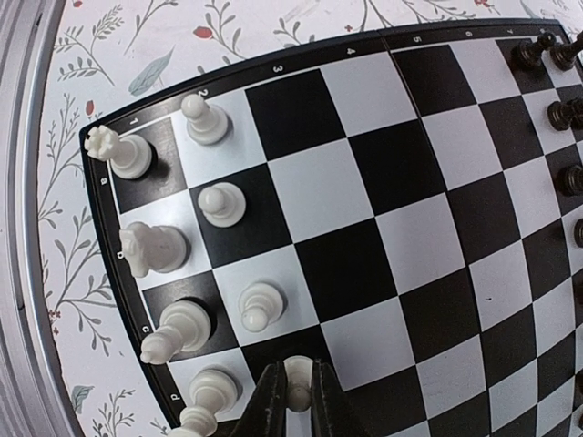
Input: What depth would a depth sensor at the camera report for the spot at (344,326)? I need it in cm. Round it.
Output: 11 cm
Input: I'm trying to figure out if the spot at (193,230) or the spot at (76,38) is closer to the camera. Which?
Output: The spot at (193,230)
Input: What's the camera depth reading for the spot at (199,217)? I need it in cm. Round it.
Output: 11 cm
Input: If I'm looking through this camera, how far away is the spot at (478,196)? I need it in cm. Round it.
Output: 11 cm
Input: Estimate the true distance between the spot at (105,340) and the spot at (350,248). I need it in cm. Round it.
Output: 12 cm
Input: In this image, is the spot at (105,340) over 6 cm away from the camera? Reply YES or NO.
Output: YES
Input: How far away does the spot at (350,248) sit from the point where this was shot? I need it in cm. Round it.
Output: 11 cm
